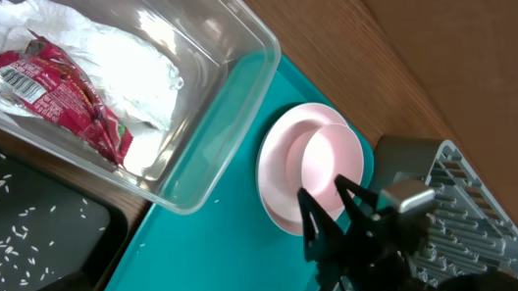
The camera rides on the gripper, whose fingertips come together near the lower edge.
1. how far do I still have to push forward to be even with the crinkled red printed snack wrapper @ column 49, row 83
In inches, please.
7.2 inches
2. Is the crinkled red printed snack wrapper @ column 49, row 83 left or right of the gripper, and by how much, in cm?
Left 15.4 centimetres
